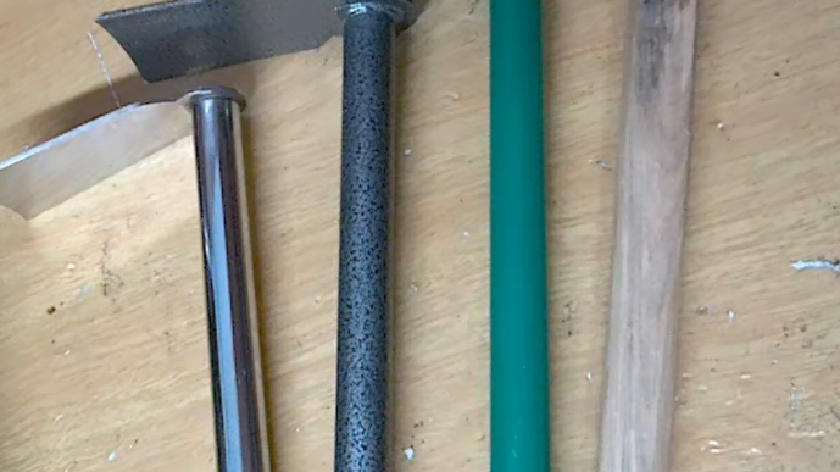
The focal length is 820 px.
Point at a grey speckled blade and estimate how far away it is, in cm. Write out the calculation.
Pixel: (272, 20)
Endpoints: (124, 48), (340, 7)
Size in the image = √((340 - 124)² + (48 - 7)²) = 220 px
Real size ≈ 9.5 cm
Depth = focal length · real size / size in the image = 820 · 9.5 / 220 = 35.4 cm
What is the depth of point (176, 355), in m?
0.38
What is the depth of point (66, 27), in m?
0.45
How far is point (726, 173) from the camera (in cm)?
30.2
